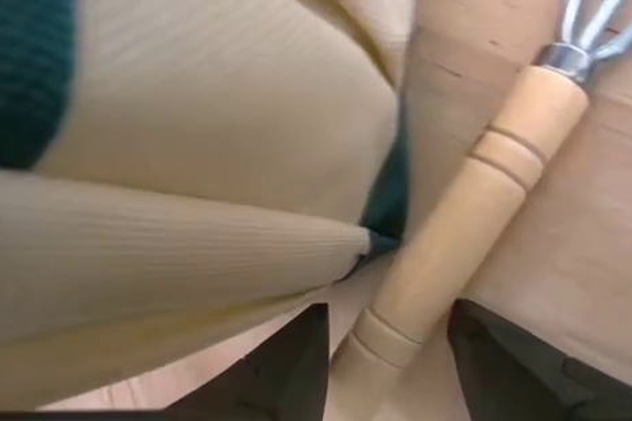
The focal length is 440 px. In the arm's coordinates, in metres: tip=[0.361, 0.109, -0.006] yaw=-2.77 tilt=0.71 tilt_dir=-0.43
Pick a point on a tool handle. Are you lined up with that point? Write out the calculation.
Tool handle: at (438, 261)
Spot straight below the gripper: (397, 319)
Offset right in the image ≈ 0.015 m
Offset up in the image ≈ 0.014 m
Image right, in the arm's axes = (cos(yaw), sin(yaw)) = (cos(-2.77), sin(-2.77)) = (-0.932, -0.363)
Image up, in the arm's axes = (-sin(yaw), cos(yaw)) = (0.363, -0.932)
Move = offset right * image right + offset up * image up = 0.015 * (-0.932, -0.363) + 0.014 * (0.363, -0.932) = (-0.009, -0.018) m
Target = tip + move = (0.361, 0.109) + (-0.009, -0.018) = (0.352, 0.091) m
Length of the move = sqrt((-0.009)^2 + (-0.018)^2) = 0.02012 m
Lined up (within 0.02 m)? 0.02012 >= 0.02, so no
